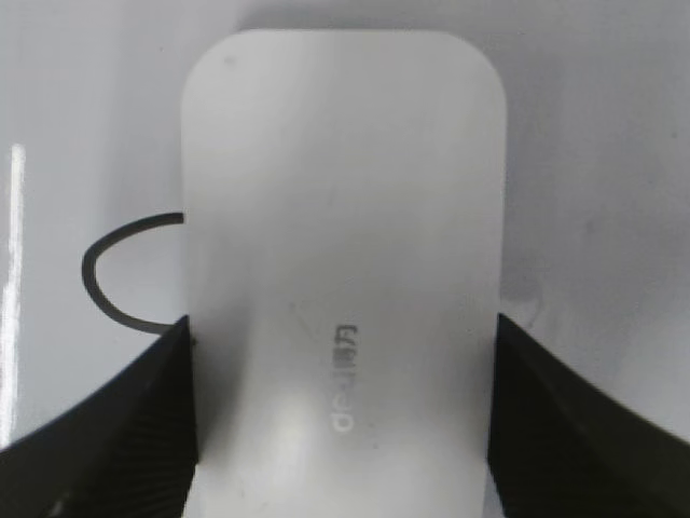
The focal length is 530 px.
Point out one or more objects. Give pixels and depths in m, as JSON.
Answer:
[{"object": "eraser", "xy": [343, 292], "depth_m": 0.109}]

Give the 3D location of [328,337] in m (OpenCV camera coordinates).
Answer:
(-0.004, 0.020, 0.110)

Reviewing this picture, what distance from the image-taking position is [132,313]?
5.76 inches

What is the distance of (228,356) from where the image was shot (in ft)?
0.36

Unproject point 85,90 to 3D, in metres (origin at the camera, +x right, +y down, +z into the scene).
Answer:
(-0.066, -0.037, 0.134)

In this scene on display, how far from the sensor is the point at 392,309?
0.11m

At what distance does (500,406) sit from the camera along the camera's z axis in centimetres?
10.0

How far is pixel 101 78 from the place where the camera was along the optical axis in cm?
13.3

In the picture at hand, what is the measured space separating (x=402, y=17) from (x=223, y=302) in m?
0.08

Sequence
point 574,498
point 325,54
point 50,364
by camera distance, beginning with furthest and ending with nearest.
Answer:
point 50,364 > point 325,54 > point 574,498

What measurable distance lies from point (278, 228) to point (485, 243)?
0.04 metres

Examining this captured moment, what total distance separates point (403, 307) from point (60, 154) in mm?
97

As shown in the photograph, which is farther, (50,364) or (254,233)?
(50,364)

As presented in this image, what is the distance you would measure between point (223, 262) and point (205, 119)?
29 millimetres

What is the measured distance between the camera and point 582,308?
14.0 cm

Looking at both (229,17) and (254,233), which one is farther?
(229,17)

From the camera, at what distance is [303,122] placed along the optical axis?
0.345ft

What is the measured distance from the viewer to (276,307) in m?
0.11
